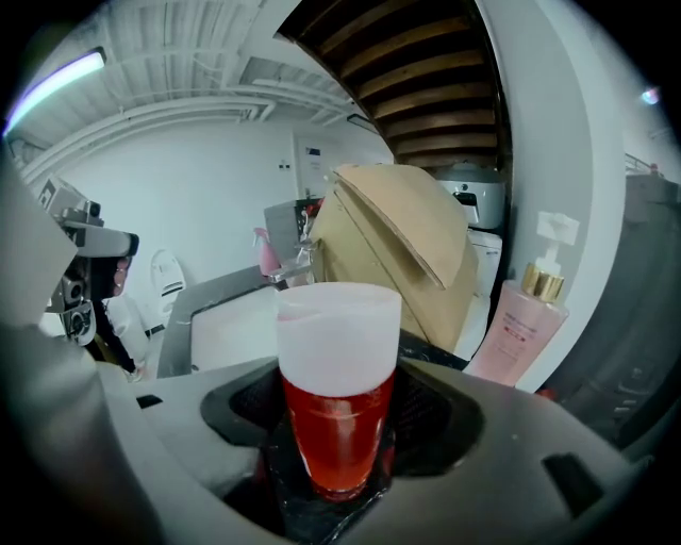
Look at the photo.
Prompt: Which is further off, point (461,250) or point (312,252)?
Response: point (312,252)

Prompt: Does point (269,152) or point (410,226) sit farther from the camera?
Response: point (269,152)

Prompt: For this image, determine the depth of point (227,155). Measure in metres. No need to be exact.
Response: 1.53 m

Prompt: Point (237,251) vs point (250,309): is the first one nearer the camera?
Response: no

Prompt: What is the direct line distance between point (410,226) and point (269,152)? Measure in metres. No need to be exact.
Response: 2.64 m

